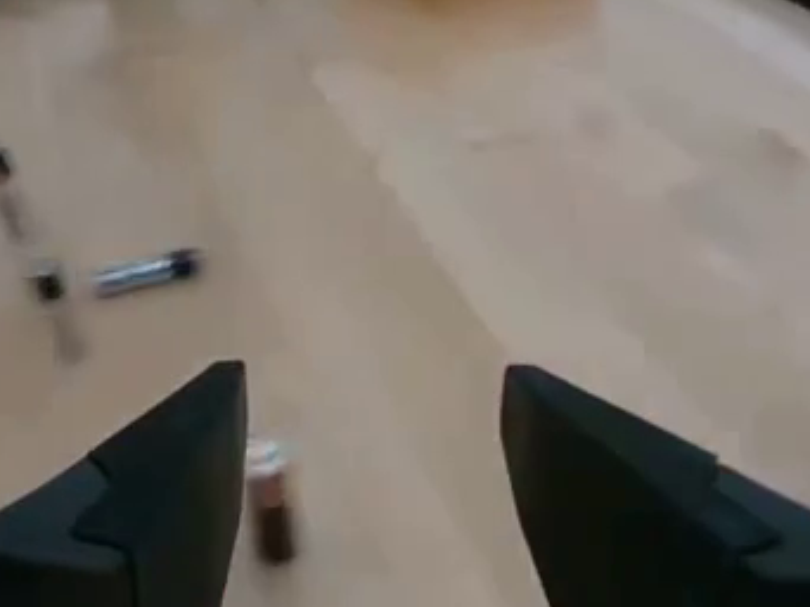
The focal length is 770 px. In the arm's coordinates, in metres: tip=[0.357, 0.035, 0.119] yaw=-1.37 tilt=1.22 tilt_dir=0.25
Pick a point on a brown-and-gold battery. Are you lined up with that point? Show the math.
Brown-and-gold battery: pixel (271, 496)
Going straight down, the gripper lands: below the image
Offset right in the image ≈ -0.031 m
Offset up in the image ≈ 0.040 m
Image right, in the arm's axes = (cos(yaw), sin(yaw)) = (cos(-1.37), sin(-1.37)) = (0.199, -0.980)
Image up, in the arm's axes = (-sin(yaw), cos(yaw)) = (0.980, 0.199)
Move = offset right * image right + offset up * image up = -0.031 * (0.199, -0.980) + 0.040 * (0.980, 0.199) = (0.033, 0.038) m
Target = tip + move = (0.357, 0.035) + (0.033, 0.038) = (0.390, 0.073) m
Distance to move = sqrt(0.033^2 + 0.038^2) = 0.050 m
Lined up (within 0.02 m)? 0.050 >= 0.02, so no
